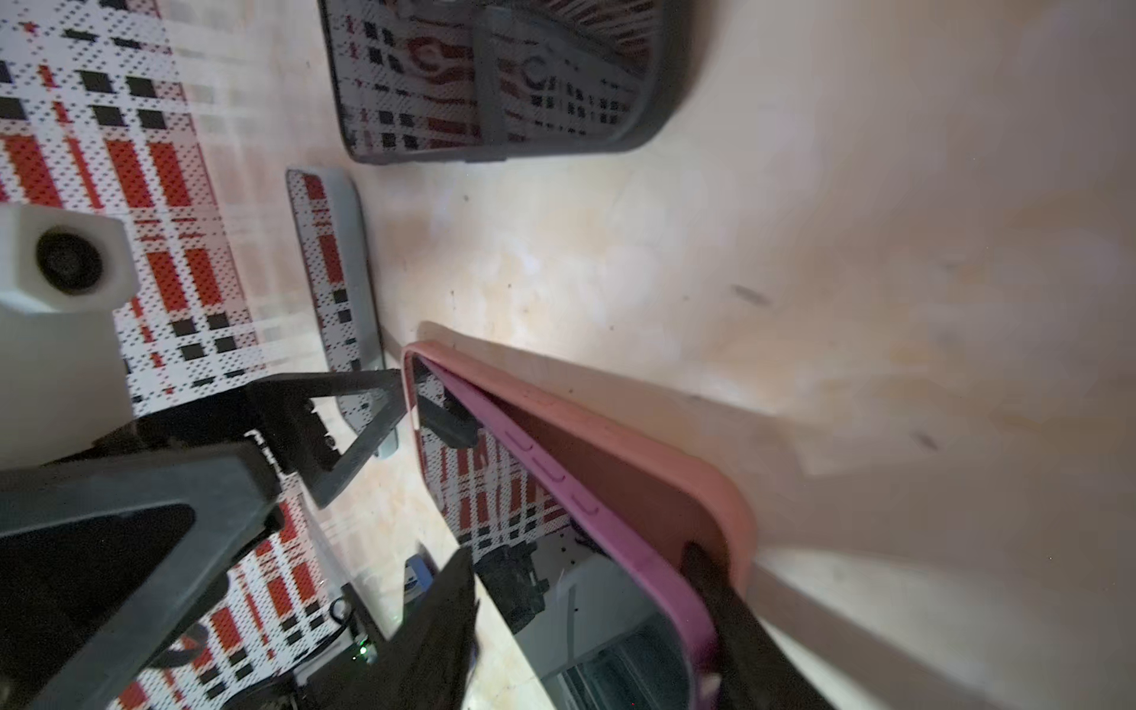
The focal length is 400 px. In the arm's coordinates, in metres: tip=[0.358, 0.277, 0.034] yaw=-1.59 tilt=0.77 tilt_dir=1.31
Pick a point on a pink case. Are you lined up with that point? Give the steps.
Pink case: at (620, 442)
Spot straight below the gripper: (630, 519)
Error right in the image ~ 0.001 m
Error up in the image ~ 0.026 m
Image right, in the arm's axes = (cos(yaw), sin(yaw)) = (cos(-1.59), sin(-1.59)) = (-0.019, -1.000)
Image up, in the arm's axes = (-sin(yaw), cos(yaw)) = (1.000, -0.019)
Move = error right * image right + error up * image up = 0.001 * (-0.019, -1.000) + 0.026 * (1.000, -0.019) = (0.026, -0.001) m
Target = tip + move = (0.358, 0.277) + (0.026, -0.001) = (0.384, 0.276) m
Length of the move = sqrt(0.026**2 + (-0.001)**2) = 0.026 m
Lined up (within 0.02 m)? 0.026 >= 0.02, so no
